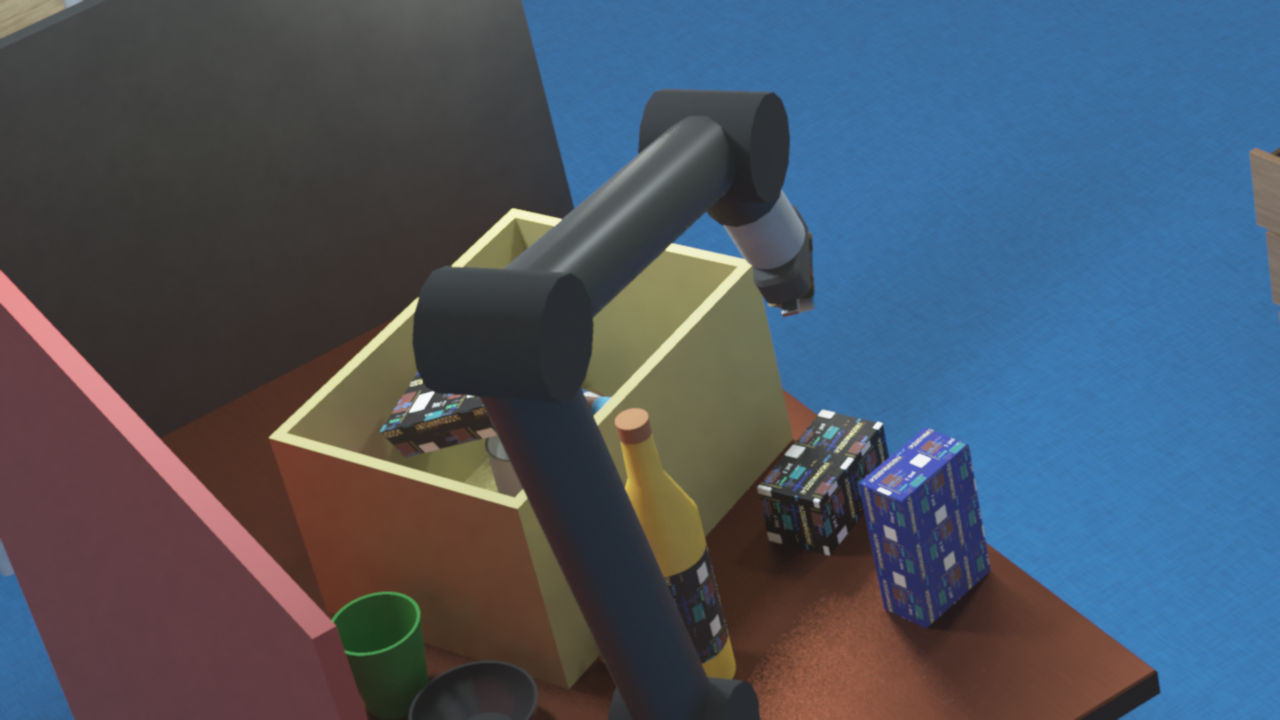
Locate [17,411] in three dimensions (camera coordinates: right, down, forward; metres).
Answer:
(-0.577, 0.048, 2.940)

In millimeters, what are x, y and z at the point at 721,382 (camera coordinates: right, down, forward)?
(79, 22, 3084)

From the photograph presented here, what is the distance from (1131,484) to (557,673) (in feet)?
4.865

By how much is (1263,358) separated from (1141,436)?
0.228m

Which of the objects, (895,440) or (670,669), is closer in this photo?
(670,669)

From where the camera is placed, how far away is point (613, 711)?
2624 mm

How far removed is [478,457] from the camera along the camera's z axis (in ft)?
10.740

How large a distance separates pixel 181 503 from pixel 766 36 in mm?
3048

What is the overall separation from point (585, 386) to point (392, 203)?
12.58 inches

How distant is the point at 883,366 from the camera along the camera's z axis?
4575 mm

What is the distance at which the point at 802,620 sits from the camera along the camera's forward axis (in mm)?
2986

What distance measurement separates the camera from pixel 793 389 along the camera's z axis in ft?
15.004

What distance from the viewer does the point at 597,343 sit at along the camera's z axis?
328.7cm

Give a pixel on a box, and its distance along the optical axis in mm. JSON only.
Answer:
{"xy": [822, 482], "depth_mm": 3038}

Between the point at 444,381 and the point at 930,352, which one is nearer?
the point at 444,381

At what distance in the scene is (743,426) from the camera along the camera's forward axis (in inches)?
123.35

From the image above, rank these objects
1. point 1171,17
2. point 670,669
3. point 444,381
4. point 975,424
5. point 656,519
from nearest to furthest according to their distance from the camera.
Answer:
point 444,381 → point 670,669 → point 656,519 → point 975,424 → point 1171,17

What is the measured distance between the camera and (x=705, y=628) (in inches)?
113.63
